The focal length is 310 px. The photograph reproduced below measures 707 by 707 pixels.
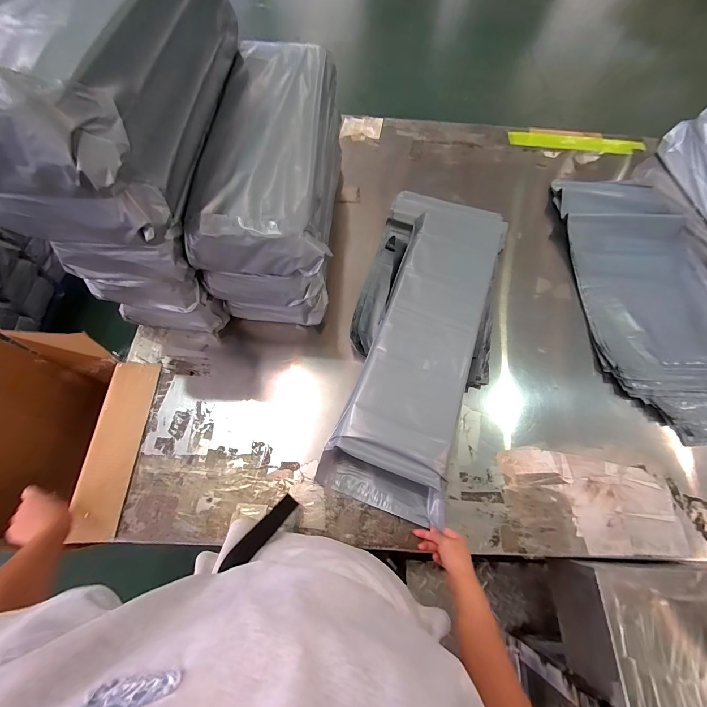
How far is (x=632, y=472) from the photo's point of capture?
713 millimetres

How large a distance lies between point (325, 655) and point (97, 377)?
0.861 meters

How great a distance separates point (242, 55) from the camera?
768 mm

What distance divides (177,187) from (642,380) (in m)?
1.114

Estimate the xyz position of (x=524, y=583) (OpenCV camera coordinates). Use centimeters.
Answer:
(47.5, 64.0, 87.6)

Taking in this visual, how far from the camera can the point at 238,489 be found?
656 mm

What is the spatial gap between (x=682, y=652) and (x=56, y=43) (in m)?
1.227

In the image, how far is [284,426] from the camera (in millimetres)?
712

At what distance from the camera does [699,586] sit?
0.565 m

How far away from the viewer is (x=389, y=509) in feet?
2.140

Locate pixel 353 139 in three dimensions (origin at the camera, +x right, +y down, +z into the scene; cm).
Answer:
(-0.1, -78.3, 115.2)

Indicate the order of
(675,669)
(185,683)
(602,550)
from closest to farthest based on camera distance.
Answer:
1. (185,683)
2. (675,669)
3. (602,550)

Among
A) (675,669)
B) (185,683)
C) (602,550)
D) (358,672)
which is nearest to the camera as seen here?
(185,683)

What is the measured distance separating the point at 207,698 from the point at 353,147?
134.3cm

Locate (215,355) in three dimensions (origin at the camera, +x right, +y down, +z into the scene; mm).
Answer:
(-343, 5, 779)

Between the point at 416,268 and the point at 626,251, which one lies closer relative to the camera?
the point at 416,268

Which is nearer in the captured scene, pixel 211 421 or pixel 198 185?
pixel 198 185

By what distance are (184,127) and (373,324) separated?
1.780ft

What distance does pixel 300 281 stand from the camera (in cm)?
62.7

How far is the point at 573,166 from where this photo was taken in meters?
1.161

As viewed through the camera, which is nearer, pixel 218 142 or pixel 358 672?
pixel 358 672

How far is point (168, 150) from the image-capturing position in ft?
1.602

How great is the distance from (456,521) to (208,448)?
553mm
